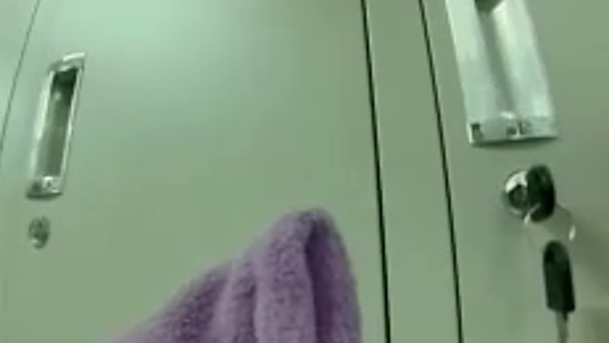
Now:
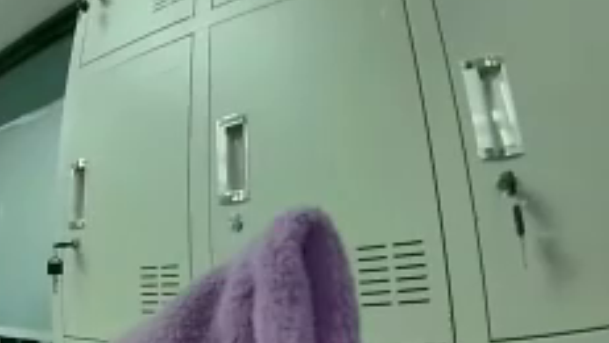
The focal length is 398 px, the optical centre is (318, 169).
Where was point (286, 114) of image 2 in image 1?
[139, 55]
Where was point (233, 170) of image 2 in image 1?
[53, 143]
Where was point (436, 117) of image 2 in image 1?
[389, 60]
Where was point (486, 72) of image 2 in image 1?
out of view
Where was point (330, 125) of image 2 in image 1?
[202, 71]
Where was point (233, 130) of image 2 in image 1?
[64, 80]
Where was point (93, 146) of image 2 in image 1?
out of view
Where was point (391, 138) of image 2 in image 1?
[302, 95]
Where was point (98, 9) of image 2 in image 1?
out of view
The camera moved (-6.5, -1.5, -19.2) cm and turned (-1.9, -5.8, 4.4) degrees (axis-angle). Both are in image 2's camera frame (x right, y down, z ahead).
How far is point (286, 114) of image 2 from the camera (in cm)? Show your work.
In image 1: (139, 55)
Lens distortion: too large to triangulate
Depth ≈ 45.6 cm
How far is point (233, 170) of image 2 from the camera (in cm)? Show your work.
In image 1: (53, 143)
Lens distortion: too large to triangulate
Depth ≈ 46.8 cm
